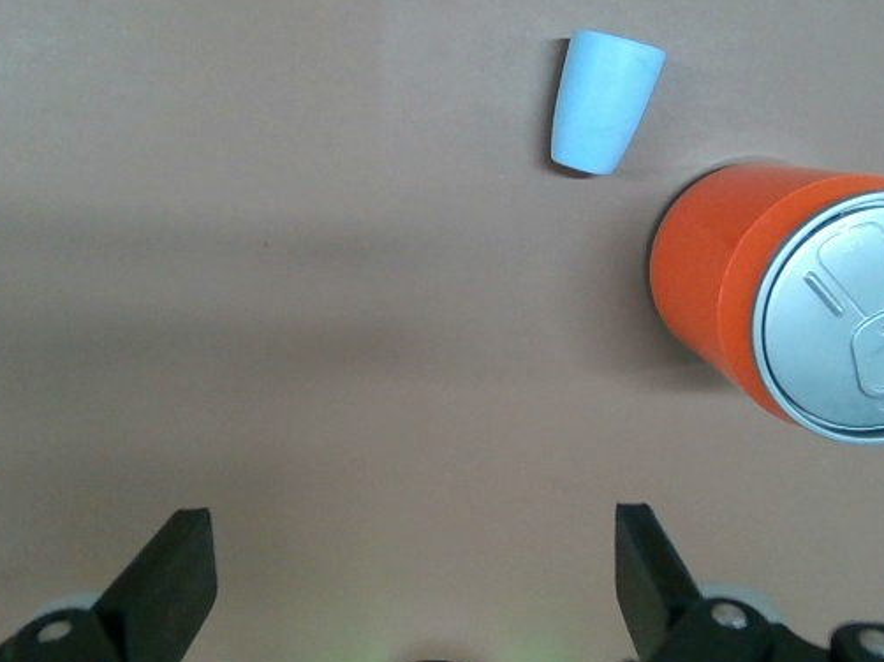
If this photo were rotated 360 degrees, which side would the can at <835, 300> be on, left or right?
Right
In the camera's view, which way would the can at <835, 300> need to slide to line up with the cup at <604, 104>: left or right?
Left
Suppose the cup at <604, 104> gets flicked horizontally so it crosses the whole picture before leaving. Does it go right or left?
Left
